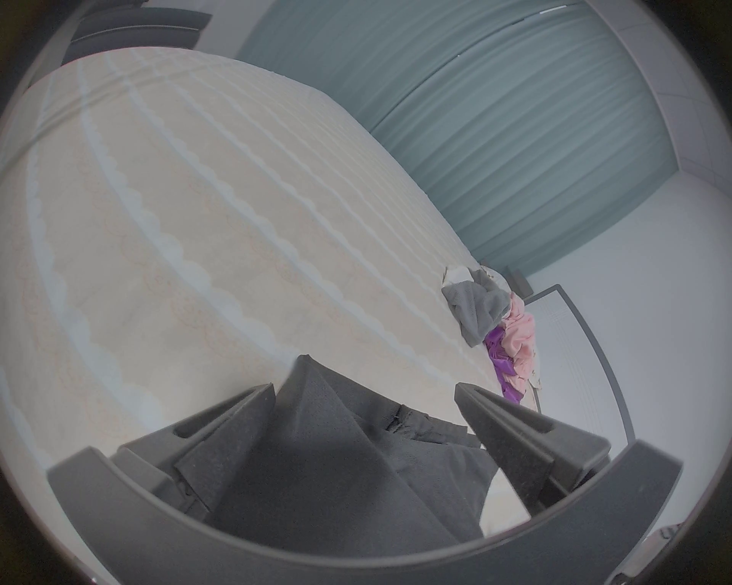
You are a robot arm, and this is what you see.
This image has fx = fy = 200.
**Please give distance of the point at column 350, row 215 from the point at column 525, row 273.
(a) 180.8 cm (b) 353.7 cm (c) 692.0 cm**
a

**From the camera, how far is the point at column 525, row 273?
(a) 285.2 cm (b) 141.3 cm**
b

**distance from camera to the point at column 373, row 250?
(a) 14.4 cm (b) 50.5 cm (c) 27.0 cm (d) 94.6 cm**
c

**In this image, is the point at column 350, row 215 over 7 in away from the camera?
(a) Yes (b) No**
a

